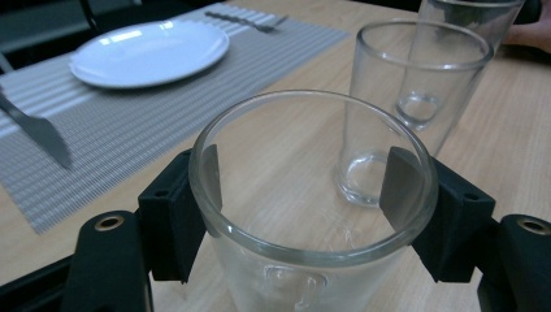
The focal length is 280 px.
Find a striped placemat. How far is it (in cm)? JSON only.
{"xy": [121, 126], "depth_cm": 27.9}
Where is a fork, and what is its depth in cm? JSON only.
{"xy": [267, 29], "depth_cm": 45.7}
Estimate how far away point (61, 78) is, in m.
0.359
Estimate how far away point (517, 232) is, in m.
0.062
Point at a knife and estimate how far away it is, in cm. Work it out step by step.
Pixel: (37, 126)
Opposite edges: (27, 136), (43, 118)
Span in pixels = √((43 - 27)² + (136 - 118)²) = 24 px
Real span ≈ 2.5 cm
Depth = focal length · real span / span in pixels = 280 · 2.5 / 24 = 29.2 cm
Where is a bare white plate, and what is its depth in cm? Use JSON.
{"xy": [148, 55], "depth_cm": 38.6}
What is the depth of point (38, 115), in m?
0.300
